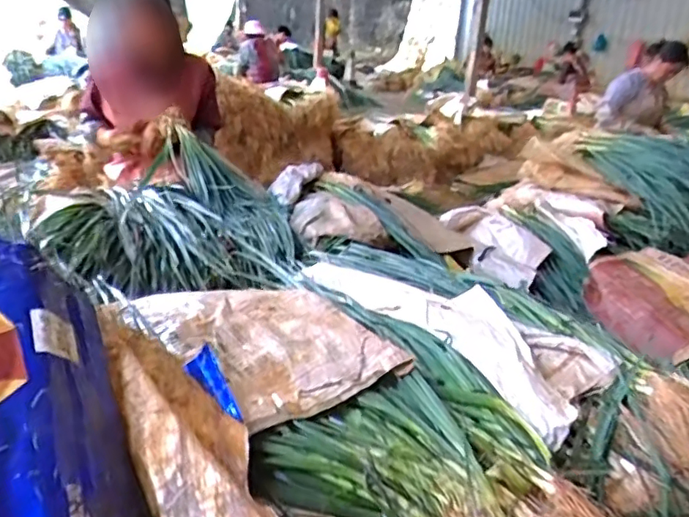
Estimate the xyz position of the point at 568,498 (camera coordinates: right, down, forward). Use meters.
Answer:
(0.227, 0.243, 0.580)

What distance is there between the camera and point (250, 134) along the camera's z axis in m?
2.85

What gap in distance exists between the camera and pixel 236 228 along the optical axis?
1539mm

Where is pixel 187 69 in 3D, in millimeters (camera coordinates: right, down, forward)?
(-520, -625, 1892)

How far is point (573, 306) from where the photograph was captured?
1943 mm

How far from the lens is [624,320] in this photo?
177.5 centimetres

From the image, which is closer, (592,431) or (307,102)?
(592,431)

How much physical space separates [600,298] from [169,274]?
134.9 centimetres

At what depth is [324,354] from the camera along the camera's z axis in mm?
766

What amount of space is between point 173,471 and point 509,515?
333 millimetres

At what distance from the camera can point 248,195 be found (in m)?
1.75

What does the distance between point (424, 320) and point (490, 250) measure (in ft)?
4.52

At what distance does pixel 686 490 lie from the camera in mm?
678

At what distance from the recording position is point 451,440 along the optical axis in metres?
0.64

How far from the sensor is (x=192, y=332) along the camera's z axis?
2.631ft

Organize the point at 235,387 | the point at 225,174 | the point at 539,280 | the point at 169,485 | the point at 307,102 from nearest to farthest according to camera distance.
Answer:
the point at 169,485
the point at 235,387
the point at 225,174
the point at 539,280
the point at 307,102

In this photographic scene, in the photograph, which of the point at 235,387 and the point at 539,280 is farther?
the point at 539,280

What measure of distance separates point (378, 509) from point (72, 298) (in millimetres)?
362

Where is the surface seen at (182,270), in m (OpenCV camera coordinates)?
(-0.383, 0.029, 1.353)

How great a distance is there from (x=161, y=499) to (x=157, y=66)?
168.0cm

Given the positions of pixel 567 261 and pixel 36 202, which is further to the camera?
pixel 567 261

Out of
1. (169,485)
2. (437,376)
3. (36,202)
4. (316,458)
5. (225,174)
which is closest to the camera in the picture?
(169,485)

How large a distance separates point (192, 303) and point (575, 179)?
194.4cm
